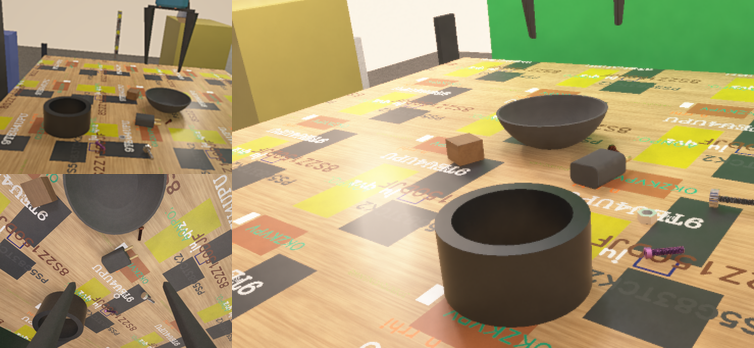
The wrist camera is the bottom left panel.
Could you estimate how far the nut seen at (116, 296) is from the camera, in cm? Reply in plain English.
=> The distance between the lens and the nut seen at (116, 296) is 29.9 cm.
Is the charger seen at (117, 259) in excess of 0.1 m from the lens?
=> Yes
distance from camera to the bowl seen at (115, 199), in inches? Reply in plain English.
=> The bowl seen at (115, 199) lies at roughly 8.0 in from the camera.
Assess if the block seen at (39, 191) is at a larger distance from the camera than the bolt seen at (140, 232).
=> No
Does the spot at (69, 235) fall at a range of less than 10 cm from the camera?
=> No
